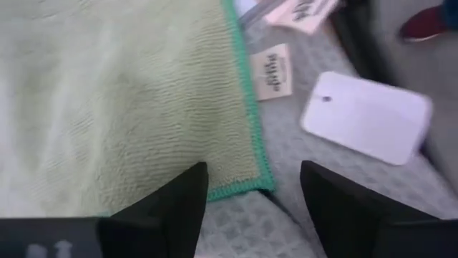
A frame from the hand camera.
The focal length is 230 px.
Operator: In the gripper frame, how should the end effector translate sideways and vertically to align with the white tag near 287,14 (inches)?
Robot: Right 0.9 inches; up 2.9 inches.
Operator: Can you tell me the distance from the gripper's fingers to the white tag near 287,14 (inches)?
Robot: 3.6 inches.
